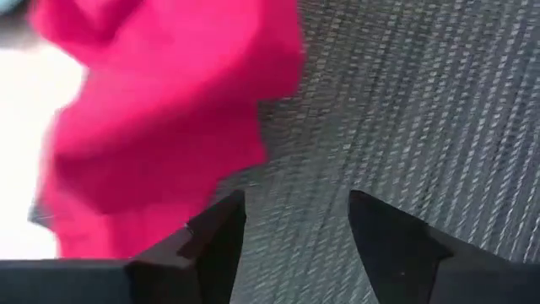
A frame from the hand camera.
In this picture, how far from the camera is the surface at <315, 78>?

188 millimeters

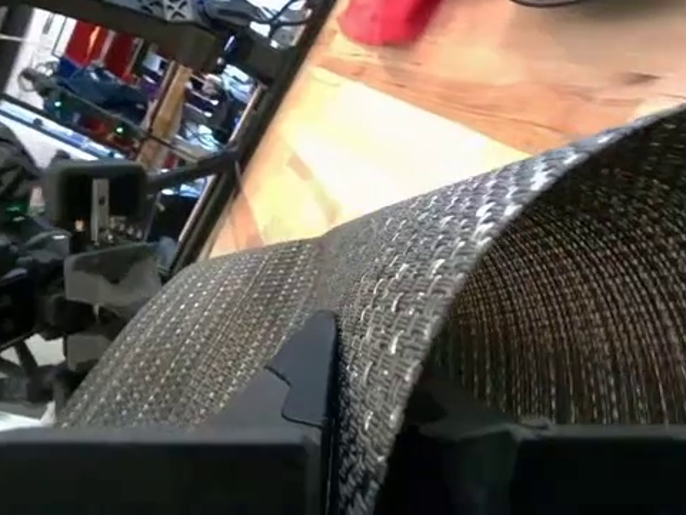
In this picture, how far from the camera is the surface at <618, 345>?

146 millimeters

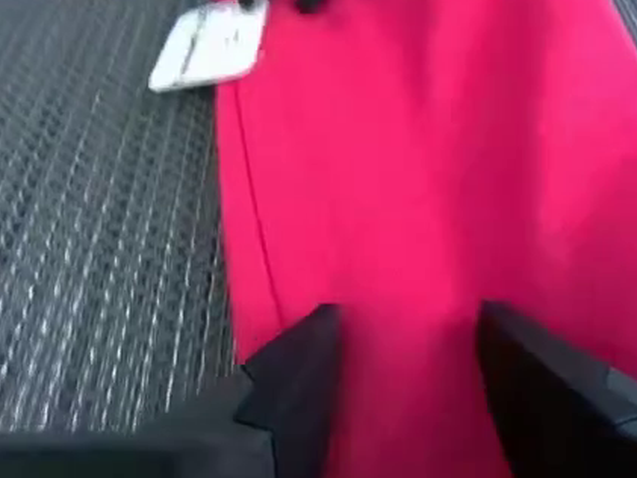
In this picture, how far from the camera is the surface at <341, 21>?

168 millimeters

